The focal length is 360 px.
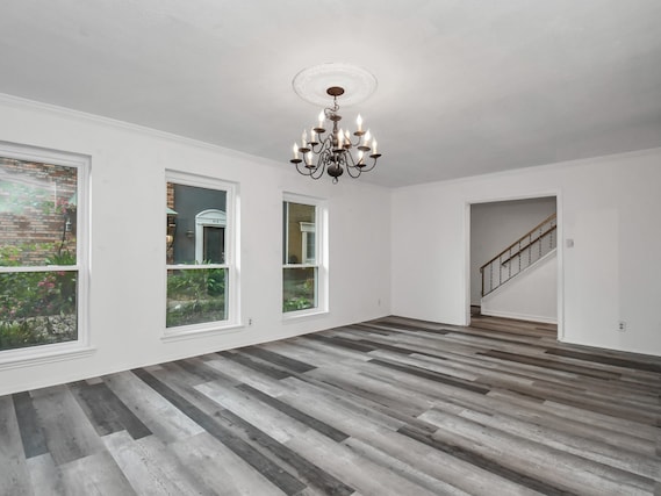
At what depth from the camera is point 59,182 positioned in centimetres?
341

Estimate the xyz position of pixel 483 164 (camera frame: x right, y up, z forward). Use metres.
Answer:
(2.22, 1.21, 5.39)

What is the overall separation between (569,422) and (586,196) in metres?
3.61

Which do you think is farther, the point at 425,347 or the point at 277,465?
the point at 425,347

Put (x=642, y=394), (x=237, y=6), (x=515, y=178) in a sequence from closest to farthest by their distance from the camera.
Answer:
(x=237, y=6) → (x=642, y=394) → (x=515, y=178)

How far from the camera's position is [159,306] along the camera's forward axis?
3.94 metres

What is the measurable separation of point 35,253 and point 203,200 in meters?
1.80

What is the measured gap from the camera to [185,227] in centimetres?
430

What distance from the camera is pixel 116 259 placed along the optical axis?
3.62 metres

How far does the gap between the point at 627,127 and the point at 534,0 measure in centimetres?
277

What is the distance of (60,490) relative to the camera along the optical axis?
6.02 feet

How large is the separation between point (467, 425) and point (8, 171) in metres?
4.38

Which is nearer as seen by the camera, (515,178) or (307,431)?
(307,431)

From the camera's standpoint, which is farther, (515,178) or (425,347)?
(515,178)

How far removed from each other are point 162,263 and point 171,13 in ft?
8.73

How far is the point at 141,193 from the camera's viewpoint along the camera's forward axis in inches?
150

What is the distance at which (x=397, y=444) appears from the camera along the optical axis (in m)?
2.39

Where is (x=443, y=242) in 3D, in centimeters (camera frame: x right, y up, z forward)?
(201, 10, 661)

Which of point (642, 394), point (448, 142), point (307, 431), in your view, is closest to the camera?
point (307, 431)

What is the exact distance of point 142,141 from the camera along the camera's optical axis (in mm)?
3804

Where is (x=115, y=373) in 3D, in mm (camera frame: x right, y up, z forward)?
(-2170, -1266, 3568)

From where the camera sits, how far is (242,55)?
242cm

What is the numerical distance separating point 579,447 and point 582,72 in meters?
2.58
